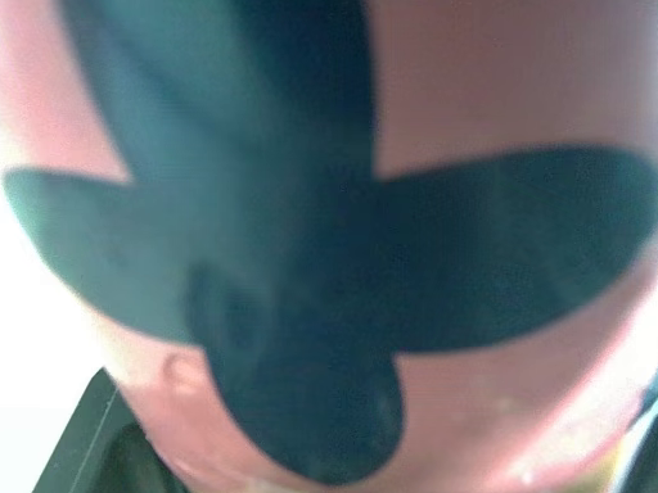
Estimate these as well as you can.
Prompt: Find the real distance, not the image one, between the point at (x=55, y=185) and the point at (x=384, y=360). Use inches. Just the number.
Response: 2.0

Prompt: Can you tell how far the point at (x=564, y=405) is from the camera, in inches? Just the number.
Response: 2.9

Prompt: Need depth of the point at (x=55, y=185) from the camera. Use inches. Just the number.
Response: 2.7

